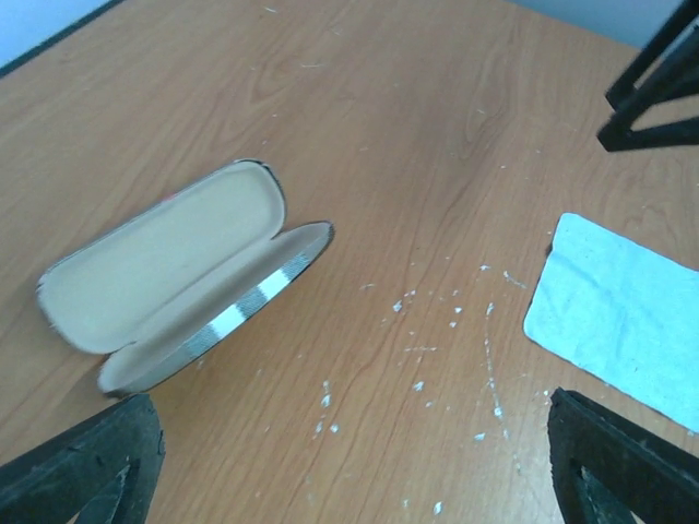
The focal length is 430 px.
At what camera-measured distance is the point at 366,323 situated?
28.9cm

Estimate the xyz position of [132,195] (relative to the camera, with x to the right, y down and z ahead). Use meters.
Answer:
(-0.159, -0.050, 0.317)

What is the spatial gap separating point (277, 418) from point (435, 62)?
1.305ft

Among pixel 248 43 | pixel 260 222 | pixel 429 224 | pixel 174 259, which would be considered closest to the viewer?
pixel 174 259

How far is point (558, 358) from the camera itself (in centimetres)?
29.4

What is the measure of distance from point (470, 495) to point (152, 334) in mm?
206

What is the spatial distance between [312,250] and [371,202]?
0.11 meters

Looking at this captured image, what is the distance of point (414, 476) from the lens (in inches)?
9.55

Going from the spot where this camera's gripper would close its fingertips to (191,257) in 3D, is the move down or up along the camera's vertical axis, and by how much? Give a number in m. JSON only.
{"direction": "up", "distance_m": 0.039}

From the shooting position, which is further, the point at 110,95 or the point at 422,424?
the point at 110,95

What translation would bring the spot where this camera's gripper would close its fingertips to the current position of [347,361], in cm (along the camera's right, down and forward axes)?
(0.0, 2.8, 17.8)

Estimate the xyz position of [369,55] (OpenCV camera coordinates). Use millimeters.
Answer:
(25, -221, 451)

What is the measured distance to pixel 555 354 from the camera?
0.968 ft

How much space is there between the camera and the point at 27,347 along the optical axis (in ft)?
0.82

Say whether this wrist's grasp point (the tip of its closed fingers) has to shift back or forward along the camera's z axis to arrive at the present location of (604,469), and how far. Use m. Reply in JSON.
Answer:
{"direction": "back", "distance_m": 0.022}

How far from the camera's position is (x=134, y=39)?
1.353 ft

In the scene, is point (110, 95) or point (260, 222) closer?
point (260, 222)

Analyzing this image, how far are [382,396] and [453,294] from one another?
0.09 m

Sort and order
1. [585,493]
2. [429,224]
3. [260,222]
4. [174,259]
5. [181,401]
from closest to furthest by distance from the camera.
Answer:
[585,493] → [181,401] → [174,259] → [260,222] → [429,224]

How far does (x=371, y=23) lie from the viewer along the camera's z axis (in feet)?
1.59

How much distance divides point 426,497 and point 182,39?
0.45 m

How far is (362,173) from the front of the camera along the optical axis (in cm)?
36.0

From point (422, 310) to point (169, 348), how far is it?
166mm

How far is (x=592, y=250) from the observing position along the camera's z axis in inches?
13.76

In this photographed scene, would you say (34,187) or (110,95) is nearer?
(34,187)

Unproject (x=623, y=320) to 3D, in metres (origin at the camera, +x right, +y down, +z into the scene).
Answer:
(0.208, 0.043, 0.317)

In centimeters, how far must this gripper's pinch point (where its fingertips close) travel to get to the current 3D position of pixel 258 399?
17.3
